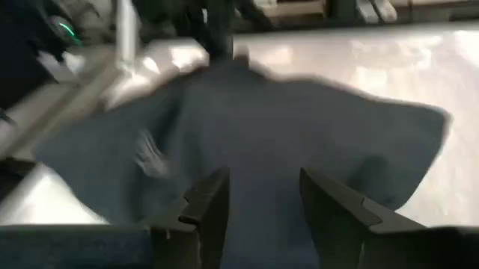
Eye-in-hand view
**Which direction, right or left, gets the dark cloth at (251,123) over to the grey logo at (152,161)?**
Left.

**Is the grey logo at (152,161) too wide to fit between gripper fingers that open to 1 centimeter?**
Yes.

